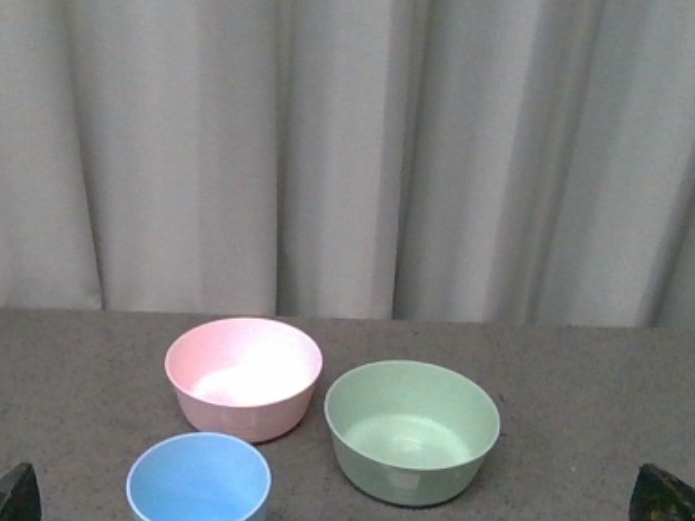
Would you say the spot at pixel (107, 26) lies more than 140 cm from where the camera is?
No.
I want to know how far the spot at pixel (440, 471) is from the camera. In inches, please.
18 in.
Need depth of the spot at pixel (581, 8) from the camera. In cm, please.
64 cm.
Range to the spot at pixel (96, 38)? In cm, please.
59 cm.
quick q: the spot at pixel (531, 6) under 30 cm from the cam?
No.
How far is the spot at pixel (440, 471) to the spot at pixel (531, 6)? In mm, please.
372 mm.
